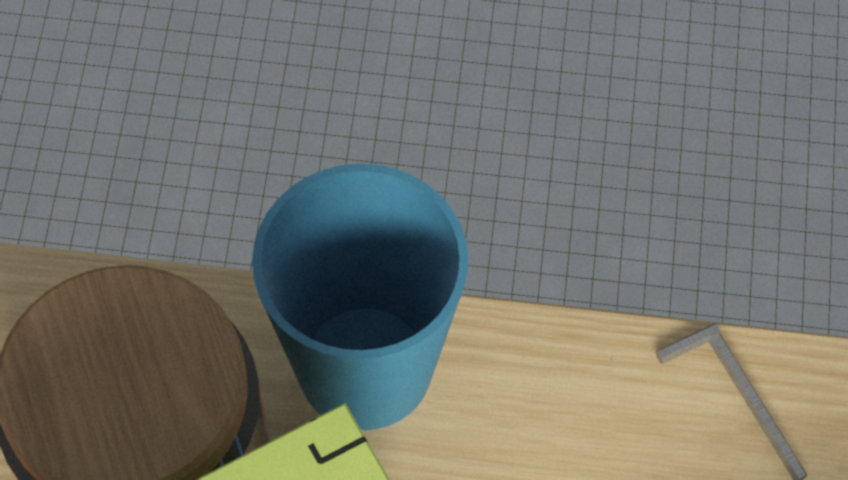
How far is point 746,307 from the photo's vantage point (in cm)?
167.7

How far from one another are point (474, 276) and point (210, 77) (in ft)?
0.992

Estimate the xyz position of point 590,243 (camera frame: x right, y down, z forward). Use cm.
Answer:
(14.2, 0.3, 170.2)

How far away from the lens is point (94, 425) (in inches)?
23.69

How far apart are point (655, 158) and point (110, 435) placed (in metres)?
1.184

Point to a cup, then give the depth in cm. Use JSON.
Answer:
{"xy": [361, 287], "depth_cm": 74.9}

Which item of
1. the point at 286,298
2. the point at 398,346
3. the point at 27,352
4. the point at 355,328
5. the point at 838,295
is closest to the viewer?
the point at 27,352

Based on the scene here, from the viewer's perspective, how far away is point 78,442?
599mm

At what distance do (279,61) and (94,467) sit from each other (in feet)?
3.953

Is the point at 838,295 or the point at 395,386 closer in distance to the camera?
the point at 395,386

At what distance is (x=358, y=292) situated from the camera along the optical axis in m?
0.751

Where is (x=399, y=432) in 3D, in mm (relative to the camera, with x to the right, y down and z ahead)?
(-9, 72, 744)

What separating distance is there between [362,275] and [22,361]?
166mm

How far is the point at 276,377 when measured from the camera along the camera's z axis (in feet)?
2.472

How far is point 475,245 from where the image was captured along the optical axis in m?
1.700

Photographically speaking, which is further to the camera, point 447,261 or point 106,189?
point 106,189

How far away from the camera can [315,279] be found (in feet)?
2.398

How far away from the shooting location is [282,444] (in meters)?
0.552
